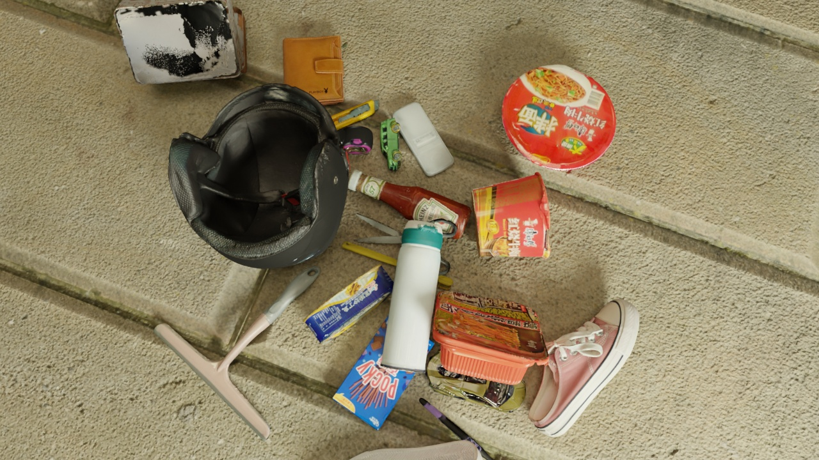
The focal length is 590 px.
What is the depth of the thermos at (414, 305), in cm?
87.9
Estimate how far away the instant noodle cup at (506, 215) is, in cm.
92.8
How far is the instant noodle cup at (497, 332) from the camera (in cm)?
86.5
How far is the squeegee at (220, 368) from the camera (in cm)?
91.1
